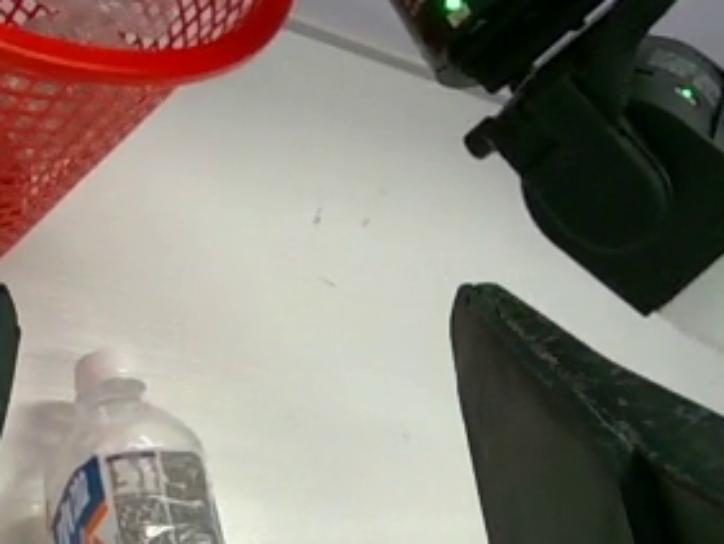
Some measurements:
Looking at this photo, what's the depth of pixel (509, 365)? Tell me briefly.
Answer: Around 12.0 cm.
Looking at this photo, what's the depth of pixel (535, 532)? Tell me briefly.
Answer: Around 11.1 cm.
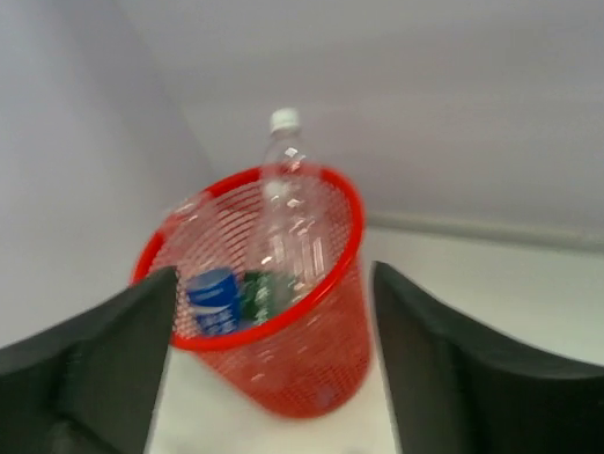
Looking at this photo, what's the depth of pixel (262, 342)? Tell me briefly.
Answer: Around 38.3 cm.
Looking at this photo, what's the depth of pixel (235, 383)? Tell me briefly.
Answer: Around 46.2 cm.
